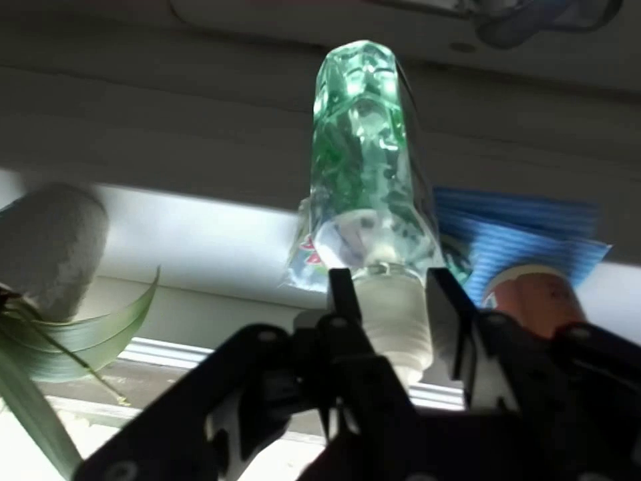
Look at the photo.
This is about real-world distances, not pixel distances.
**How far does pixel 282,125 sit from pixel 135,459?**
Roughly 41.0 centimeters

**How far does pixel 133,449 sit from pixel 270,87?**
Roughly 45.5 centimeters

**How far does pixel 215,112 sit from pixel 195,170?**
Roughly 11.1 centimeters

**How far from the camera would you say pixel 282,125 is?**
Roughly 46.4 centimeters

